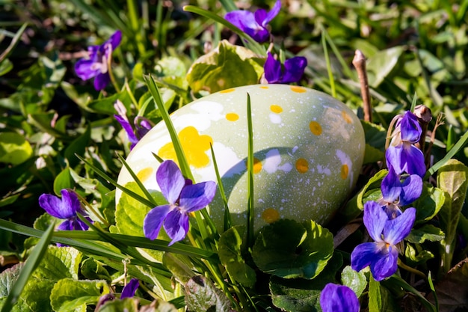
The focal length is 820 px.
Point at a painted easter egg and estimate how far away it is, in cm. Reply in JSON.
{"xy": [282, 152], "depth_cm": 19.8}
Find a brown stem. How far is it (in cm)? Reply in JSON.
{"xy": [363, 84], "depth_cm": 23.1}
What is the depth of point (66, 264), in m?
0.204
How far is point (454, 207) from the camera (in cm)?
20.9
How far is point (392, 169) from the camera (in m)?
0.190
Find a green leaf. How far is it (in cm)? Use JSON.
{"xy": [293, 249], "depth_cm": 20.0}
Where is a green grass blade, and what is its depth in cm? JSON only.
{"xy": [250, 172], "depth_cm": 18.9}
